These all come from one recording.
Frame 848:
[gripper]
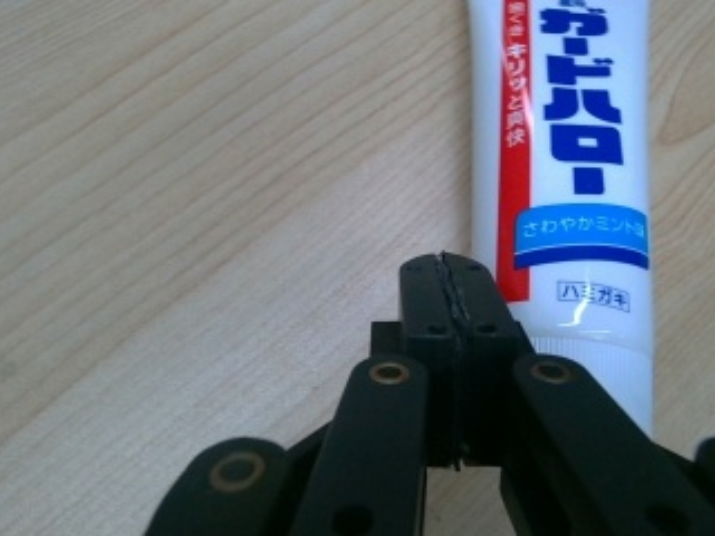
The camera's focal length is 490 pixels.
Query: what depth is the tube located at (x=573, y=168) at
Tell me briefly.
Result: It's 11.4 cm away.
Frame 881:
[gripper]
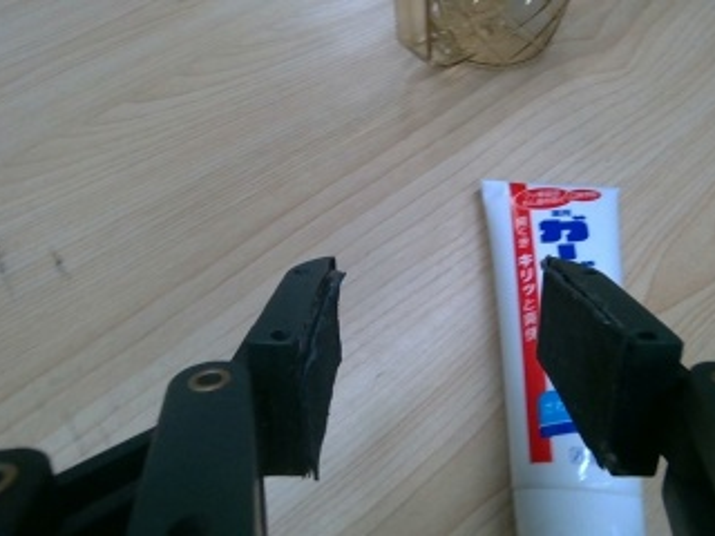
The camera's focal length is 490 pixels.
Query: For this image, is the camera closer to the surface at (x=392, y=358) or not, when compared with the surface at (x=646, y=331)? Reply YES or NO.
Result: NO
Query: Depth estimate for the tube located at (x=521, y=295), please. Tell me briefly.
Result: Approximately 17.7 cm.
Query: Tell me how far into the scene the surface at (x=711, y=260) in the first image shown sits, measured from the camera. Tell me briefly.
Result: Depth: 13.3 cm.
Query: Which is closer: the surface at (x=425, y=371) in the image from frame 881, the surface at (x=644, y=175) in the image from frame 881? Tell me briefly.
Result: the surface at (x=425, y=371) in the image from frame 881
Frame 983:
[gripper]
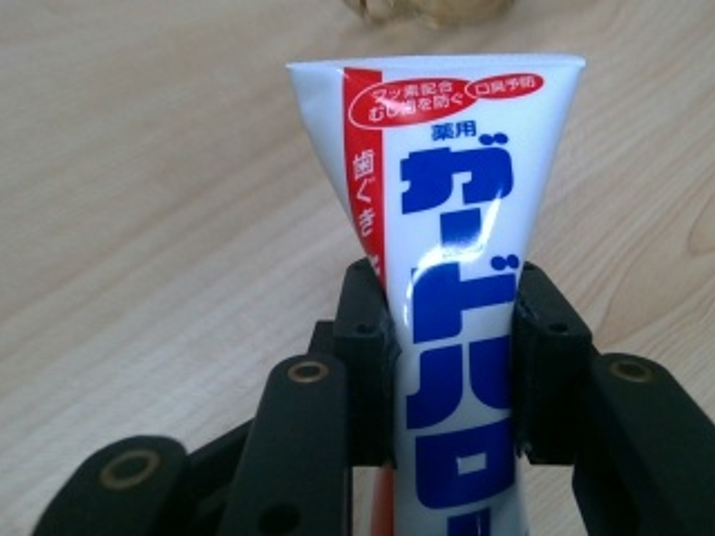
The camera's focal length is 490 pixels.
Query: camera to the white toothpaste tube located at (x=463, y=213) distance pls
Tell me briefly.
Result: 8.2 cm.
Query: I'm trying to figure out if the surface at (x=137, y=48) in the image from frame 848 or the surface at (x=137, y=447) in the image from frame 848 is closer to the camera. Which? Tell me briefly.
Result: Going with the surface at (x=137, y=447) in the image from frame 848.
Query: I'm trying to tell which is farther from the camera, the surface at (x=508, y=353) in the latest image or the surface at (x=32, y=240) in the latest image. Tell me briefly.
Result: The farther one is the surface at (x=32, y=240) in the latest image.
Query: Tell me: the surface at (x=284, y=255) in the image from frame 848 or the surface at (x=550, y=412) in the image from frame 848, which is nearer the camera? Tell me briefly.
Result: The surface at (x=550, y=412) in the image from frame 848 is closer.
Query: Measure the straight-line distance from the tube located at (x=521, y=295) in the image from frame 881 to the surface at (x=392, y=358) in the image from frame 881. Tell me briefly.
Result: About 5.6 cm, straight-line.
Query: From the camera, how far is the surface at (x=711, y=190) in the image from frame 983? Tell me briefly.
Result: Looks like 18.7 cm.
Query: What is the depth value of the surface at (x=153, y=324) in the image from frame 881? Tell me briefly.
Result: Roughly 20.2 cm from the viewpoint.
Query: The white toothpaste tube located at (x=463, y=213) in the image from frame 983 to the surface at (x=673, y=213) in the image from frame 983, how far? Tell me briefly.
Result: Around 14.9 cm, point to point.
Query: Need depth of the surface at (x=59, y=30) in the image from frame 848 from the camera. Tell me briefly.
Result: The camera is 16.2 cm from the surface at (x=59, y=30) in the image from frame 848.
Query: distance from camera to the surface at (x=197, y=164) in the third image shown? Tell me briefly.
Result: The camera is 18.4 cm from the surface at (x=197, y=164) in the third image shown.
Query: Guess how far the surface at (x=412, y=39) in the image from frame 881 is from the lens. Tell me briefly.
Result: Roughly 24.6 cm from the viewpoint.
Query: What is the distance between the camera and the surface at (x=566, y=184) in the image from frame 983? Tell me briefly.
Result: Around 18.6 cm.
